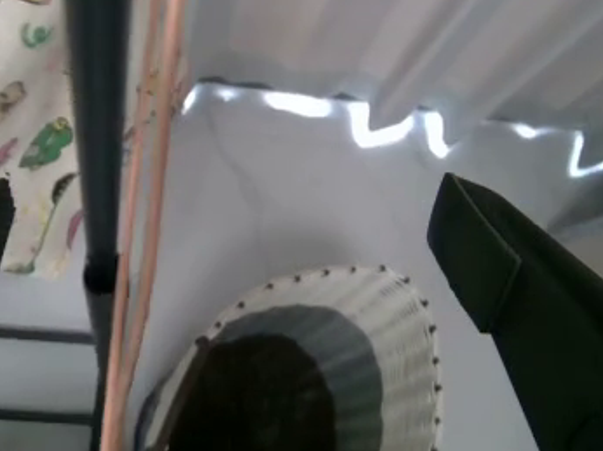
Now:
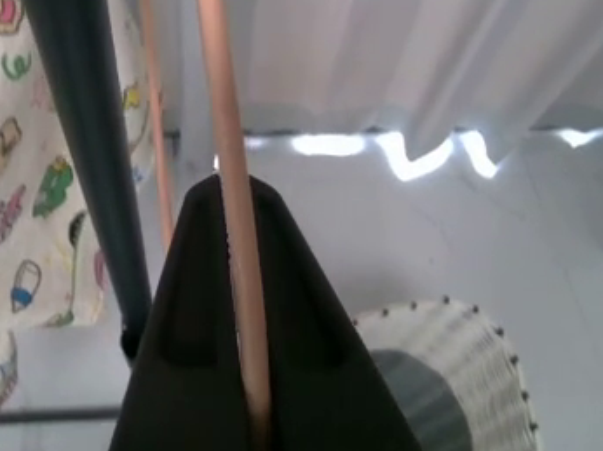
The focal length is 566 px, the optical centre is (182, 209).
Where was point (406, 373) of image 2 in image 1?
[335, 330]
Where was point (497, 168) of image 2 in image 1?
[449, 150]
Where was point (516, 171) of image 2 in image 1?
[466, 156]
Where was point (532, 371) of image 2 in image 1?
[445, 341]
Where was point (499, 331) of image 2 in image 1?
[424, 302]
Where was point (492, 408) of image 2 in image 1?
[405, 369]
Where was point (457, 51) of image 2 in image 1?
[434, 32]
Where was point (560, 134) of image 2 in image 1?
[512, 127]
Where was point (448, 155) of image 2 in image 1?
[408, 131]
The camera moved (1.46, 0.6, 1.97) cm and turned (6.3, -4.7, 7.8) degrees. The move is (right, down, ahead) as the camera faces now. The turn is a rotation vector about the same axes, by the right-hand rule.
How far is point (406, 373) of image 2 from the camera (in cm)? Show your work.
In image 1: (335, 330)
Lens distortion: small
Without the rotation = (335, 330) rotated by (-6.3, 4.7, -7.8) degrees = (412, 374)
Shift in x = 412 − 406 = 6 px, too small to triangulate
Depth ≈ 82.0 cm
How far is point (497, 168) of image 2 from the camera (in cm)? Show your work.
In image 1: (449, 150)
Lens distortion: small
Without the rotation = (449, 150) rotated by (-6.3, 4.7, -7.8) degrees = (499, 171)
Shift in y = 171 − 168 = 3 px, too small to triangulate
Depth ≈ 127.3 cm
